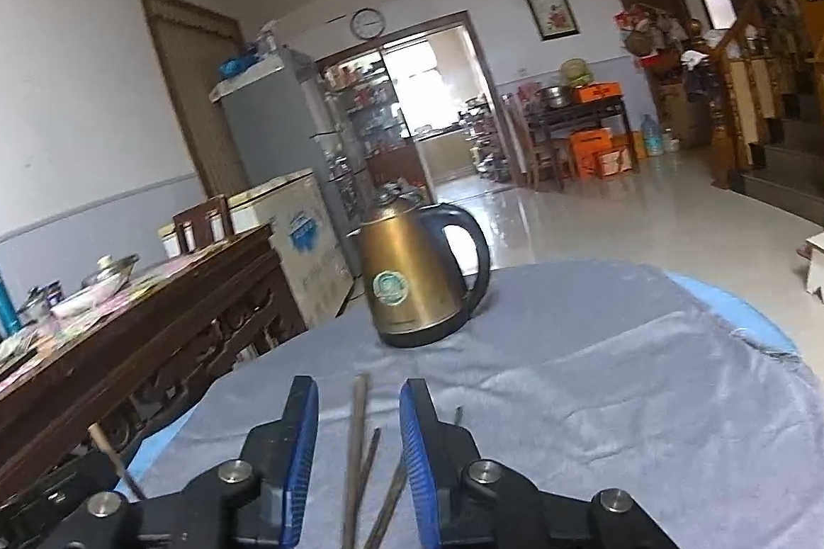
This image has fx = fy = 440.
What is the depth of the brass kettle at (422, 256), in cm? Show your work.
True size ~ 21.8 cm
Opposite edges: (406, 194), (444, 336)
Size in the image = sqrt((444 - 406)**2 + (336 - 194)**2) = 147 px
Distance from the camera = focal length * true size / size in the image = 440 * 21.8 / 147 = 65.3 cm
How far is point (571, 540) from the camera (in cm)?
6.2
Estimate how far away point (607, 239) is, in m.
2.27
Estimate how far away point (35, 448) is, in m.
0.41
